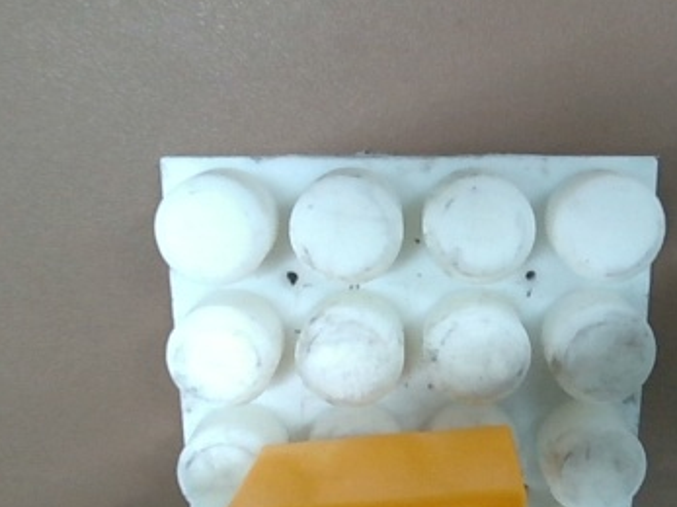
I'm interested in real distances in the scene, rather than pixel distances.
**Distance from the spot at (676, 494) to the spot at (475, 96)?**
Approx. 13.2 cm.

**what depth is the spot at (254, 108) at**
Approx. 19.9 cm.

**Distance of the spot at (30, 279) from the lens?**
Approx. 21.4 cm.

